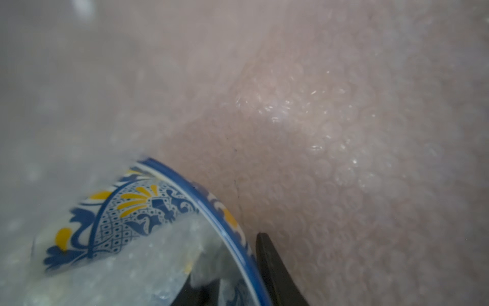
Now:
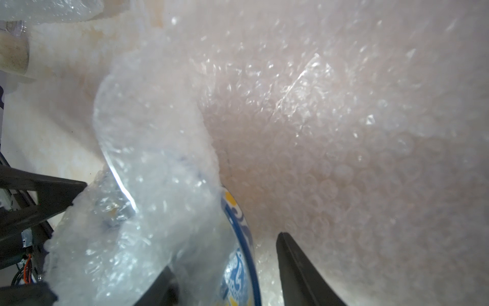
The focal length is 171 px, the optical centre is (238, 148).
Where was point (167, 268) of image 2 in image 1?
moved
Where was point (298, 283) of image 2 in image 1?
on the gripper
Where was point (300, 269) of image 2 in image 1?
on the gripper
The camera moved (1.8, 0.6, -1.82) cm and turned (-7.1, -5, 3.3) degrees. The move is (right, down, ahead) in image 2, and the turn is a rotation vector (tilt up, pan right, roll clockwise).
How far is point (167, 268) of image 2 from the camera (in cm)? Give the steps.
Match in image 1: it moved, so can't triangulate
Depth ≈ 7.0 cm
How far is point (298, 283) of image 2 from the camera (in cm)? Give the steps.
Match in image 1: it moves with the camera, so can't triangulate
Depth ≈ 6.6 cm
